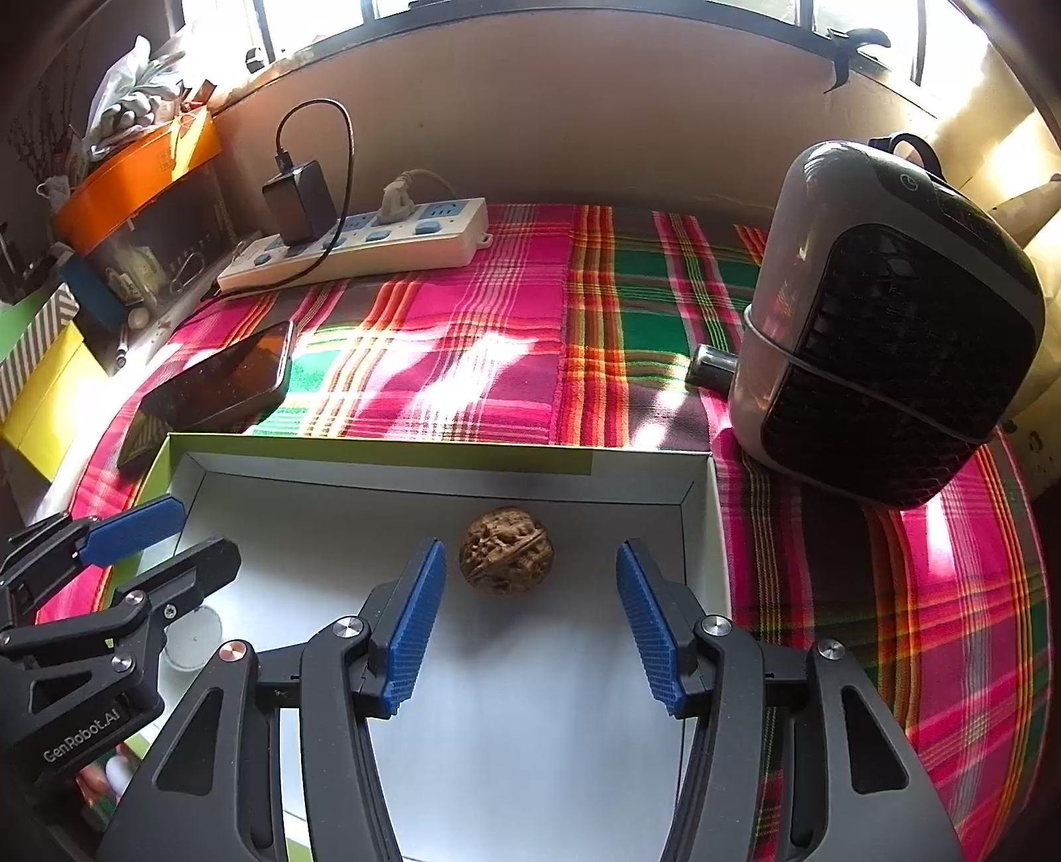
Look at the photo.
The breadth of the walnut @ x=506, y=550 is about 2.8 cm.
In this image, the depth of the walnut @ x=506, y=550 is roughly 11.7 cm.
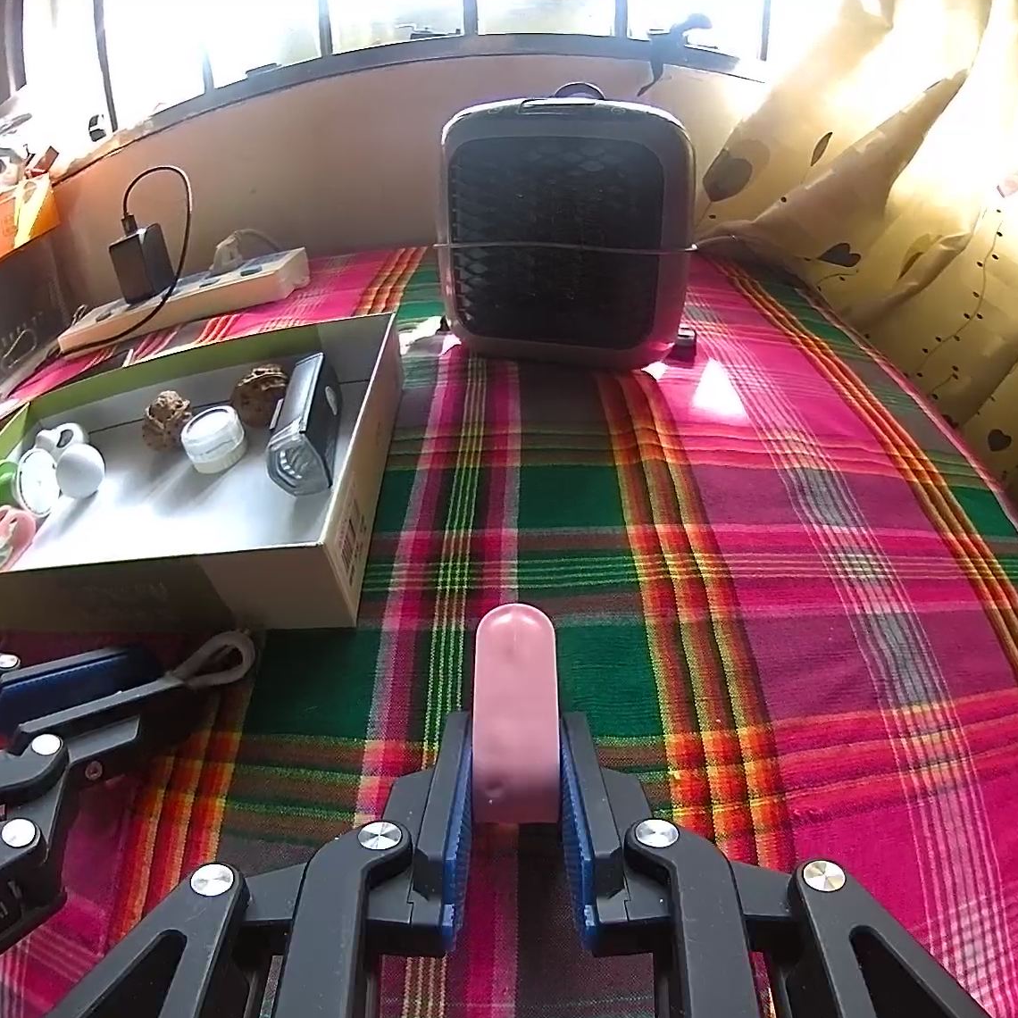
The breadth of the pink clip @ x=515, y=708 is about 1.7 cm.
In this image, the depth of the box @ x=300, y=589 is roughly 14.0 cm.
